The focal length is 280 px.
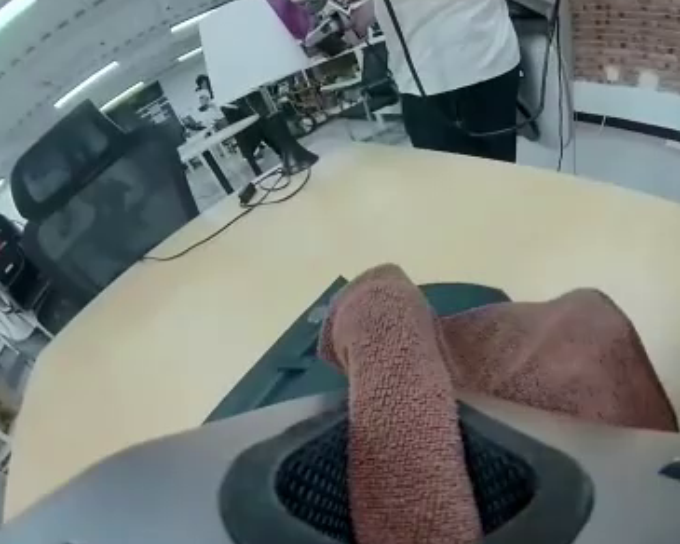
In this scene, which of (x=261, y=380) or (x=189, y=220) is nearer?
(x=261, y=380)

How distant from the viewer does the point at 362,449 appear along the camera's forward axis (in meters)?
0.084

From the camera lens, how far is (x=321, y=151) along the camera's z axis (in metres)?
0.671

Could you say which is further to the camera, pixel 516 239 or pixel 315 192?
pixel 315 192

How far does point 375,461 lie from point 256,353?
0.210 metres

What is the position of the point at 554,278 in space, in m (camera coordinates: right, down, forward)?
(0.167, 0.008, 0.182)

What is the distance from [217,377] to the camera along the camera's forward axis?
268 millimetres

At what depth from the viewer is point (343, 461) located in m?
0.089

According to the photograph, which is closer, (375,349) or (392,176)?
(375,349)

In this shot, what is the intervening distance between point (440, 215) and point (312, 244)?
0.544 ft

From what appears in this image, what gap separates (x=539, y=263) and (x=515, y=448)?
0.626ft

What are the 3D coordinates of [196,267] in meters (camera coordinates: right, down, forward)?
(-0.246, -0.006, 0.474)

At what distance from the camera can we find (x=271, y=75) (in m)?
0.467

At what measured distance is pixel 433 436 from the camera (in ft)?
0.256

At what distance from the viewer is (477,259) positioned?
232mm

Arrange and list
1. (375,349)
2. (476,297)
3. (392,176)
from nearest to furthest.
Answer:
(375,349) → (476,297) → (392,176)

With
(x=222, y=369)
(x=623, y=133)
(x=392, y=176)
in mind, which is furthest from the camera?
(x=623, y=133)

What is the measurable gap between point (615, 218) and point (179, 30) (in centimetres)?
599.1

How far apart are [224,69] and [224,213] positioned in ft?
0.975

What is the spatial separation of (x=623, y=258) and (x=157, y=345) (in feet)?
1.716

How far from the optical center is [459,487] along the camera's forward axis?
68 millimetres

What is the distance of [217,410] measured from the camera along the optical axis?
22.4 cm

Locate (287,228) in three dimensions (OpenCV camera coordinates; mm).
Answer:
(-80, -66, 430)
